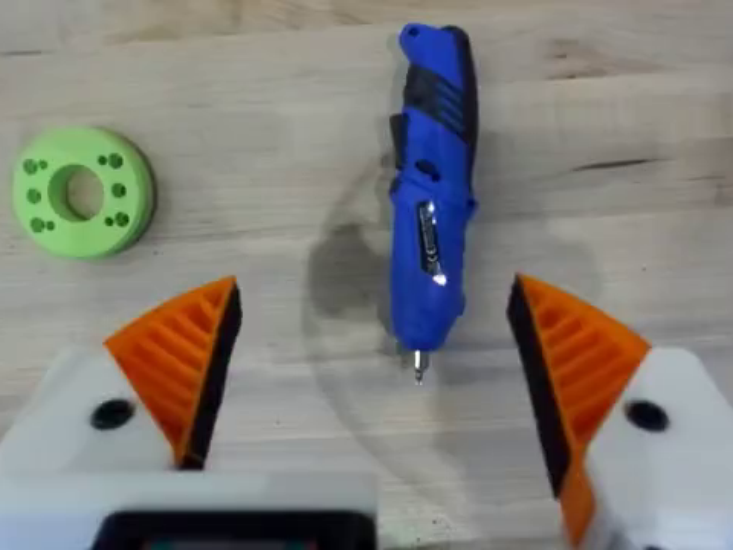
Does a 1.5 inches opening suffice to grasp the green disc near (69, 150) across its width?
no
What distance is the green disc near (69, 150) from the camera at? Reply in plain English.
The distance from the camera to the green disc near (69, 150) is 14.4 inches.
